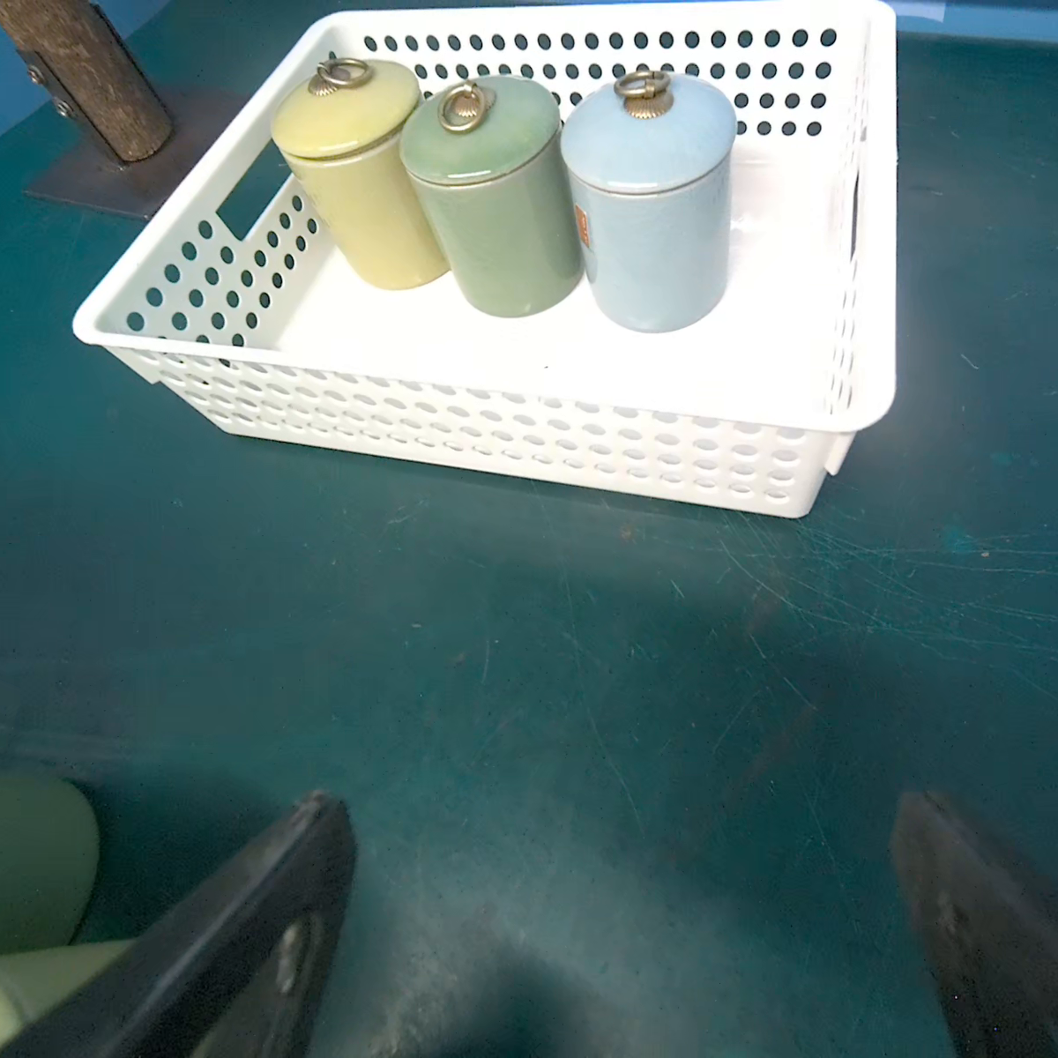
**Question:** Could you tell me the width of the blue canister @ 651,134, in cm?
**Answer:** 7.7 cm

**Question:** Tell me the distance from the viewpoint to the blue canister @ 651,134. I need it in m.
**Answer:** 0.263 m

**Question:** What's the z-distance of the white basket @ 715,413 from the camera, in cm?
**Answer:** 21.3 cm

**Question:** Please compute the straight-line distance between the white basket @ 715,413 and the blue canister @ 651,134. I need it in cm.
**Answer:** 13.4 cm

